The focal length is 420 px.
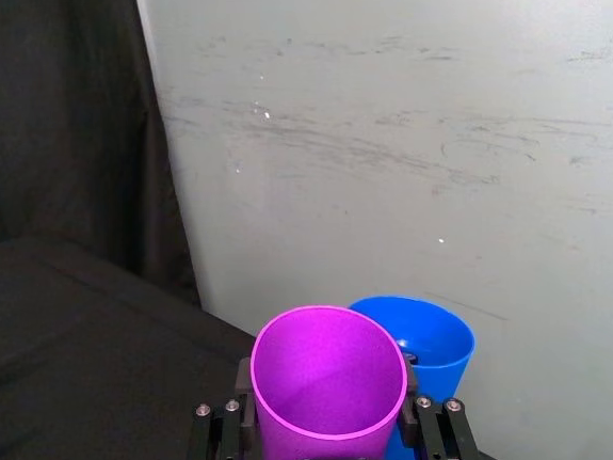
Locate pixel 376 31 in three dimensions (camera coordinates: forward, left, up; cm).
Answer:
(54.4, -9.0, 25.5)

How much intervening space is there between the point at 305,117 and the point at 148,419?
1.559ft

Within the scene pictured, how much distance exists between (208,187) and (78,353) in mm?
492

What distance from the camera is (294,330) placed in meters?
0.16

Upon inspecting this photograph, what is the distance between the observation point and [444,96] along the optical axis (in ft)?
1.71

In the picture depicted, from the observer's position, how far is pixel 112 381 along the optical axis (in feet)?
1.35

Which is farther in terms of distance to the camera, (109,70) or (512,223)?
(109,70)

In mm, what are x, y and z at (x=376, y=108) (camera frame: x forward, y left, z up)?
(582, -96, 167)

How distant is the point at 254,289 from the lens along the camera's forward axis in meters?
0.91

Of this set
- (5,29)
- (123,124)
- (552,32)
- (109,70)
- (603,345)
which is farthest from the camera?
(123,124)

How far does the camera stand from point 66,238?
0.72 metres

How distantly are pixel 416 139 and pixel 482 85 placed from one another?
0.10 meters

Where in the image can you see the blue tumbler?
(429, 347)

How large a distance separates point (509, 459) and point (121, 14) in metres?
0.99

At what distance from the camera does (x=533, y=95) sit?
0.46m

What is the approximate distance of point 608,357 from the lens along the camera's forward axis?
51.0 cm

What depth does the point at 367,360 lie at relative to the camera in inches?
6.34

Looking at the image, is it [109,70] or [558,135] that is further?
[109,70]
